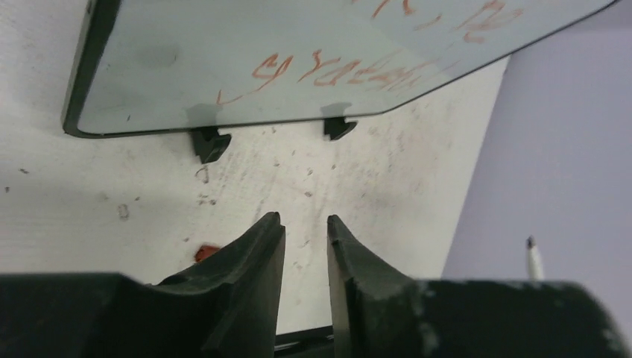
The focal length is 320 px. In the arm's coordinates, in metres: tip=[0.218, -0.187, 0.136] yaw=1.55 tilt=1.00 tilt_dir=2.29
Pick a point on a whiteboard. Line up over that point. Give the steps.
Whiteboard: pixel (217, 63)
Where the gripper would land: (176, 173)
Offset right in the picture ≈ -0.019 m, after correcting for the viewing angle (in raw pixels, the point is right of the landing spot)
Offset up in the picture ≈ 0.068 m
Picture right, in the arm's axes = (cos(yaw), sin(yaw)) = (cos(1.55), sin(1.55)) = (0.021, 1.000)
Picture up, in the arm's axes = (-sin(yaw), cos(yaw)) = (-1.000, 0.021)
Move = offset right × picture right + offset up × picture up = -0.019 × (0.021, 1.000) + 0.068 × (-1.000, 0.021) = (-0.068, -0.018) m
New position = tip + move = (0.218, -0.187) + (-0.068, -0.018) = (0.150, -0.205) m
Length of the move = √((-0.068)² + (-0.018)²) = 0.070 m
Already lined up (within 0.02 m)? 0.070 ≥ 0.02, so no
